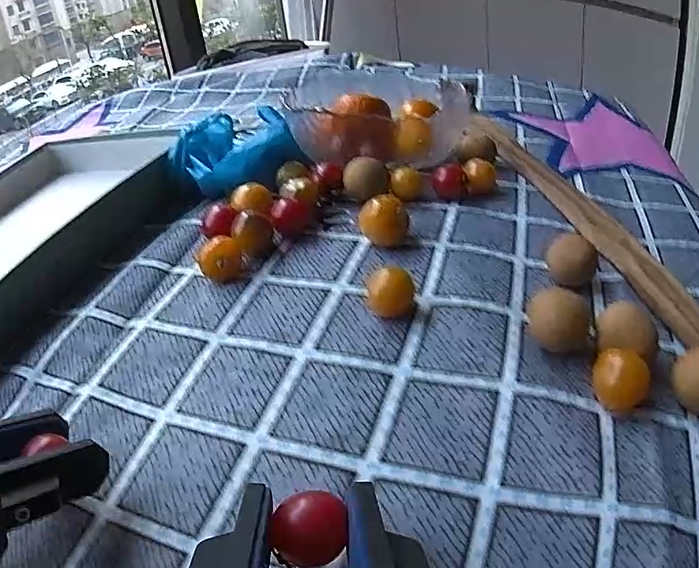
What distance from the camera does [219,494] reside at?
14.0 centimetres

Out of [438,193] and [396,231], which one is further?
[438,193]

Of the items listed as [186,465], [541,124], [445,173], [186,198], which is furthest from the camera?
[541,124]

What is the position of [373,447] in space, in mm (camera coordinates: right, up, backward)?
(8, -53, -151)

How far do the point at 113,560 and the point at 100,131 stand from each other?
52.1 cm

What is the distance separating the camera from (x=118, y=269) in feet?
0.822

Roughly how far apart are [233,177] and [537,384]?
0.212 m

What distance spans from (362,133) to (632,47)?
4.292 ft

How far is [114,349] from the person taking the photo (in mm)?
196

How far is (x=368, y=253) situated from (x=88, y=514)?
17.1cm

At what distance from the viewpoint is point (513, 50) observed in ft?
4.229

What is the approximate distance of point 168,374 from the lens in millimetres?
183

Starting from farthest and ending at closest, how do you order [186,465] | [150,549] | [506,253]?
[506,253]
[186,465]
[150,549]

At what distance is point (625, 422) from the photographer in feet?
0.490

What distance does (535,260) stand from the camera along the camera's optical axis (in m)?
0.230

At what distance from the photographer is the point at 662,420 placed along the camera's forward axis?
0.485 feet

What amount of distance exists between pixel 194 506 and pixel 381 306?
0.346 feet

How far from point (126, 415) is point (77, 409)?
0.080 ft

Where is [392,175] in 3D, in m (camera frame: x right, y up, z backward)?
(0.025, 0.063, -0.276)

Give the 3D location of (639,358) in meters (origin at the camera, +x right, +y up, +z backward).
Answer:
(0.104, -0.021, -0.150)

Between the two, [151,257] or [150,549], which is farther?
[151,257]

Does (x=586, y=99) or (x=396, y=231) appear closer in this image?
(x=396, y=231)

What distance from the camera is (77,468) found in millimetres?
122
